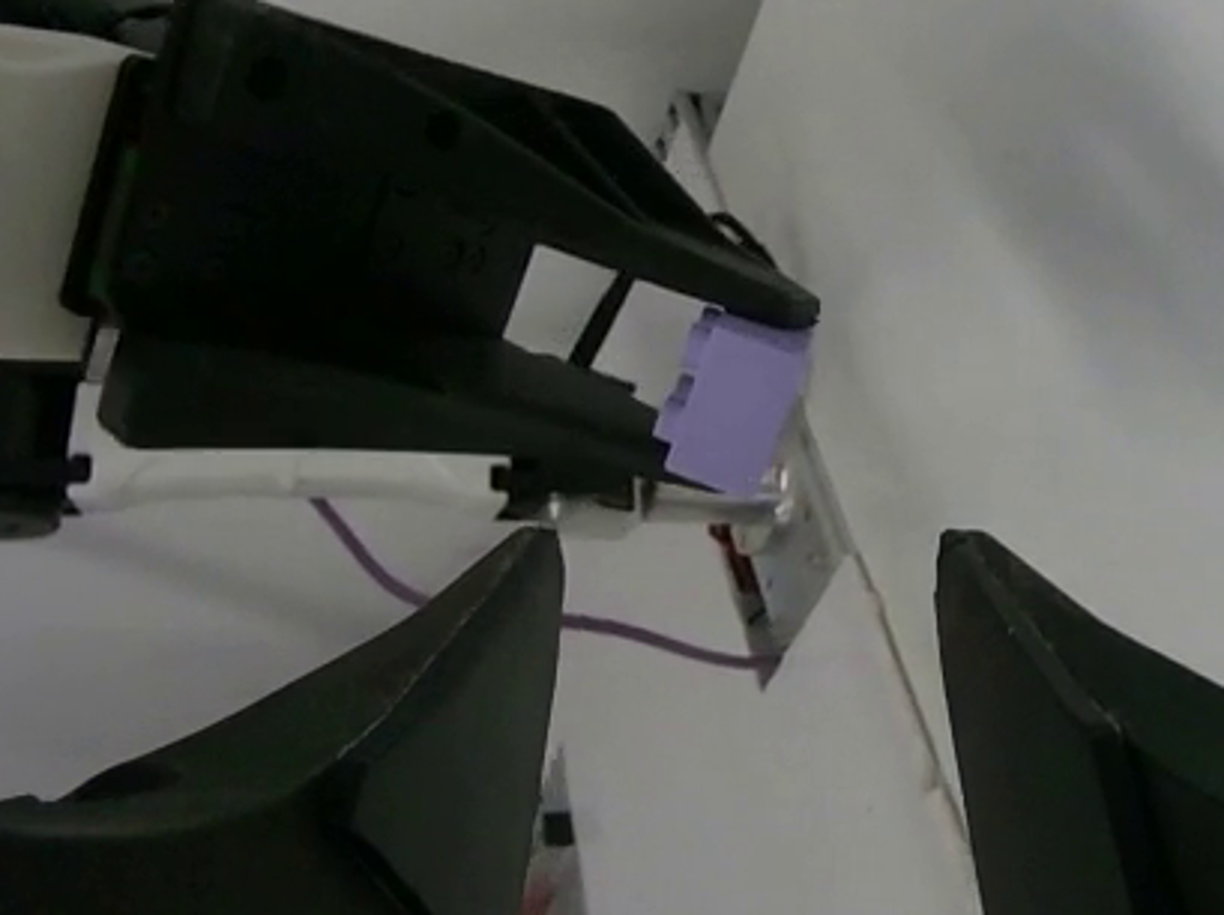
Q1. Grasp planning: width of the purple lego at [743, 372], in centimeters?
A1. The purple lego at [743, 372]: about 2.2 centimeters.

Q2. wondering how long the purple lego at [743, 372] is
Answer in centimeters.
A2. Looks like 3.4 centimeters.

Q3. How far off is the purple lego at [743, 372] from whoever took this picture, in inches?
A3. That's 8.9 inches.

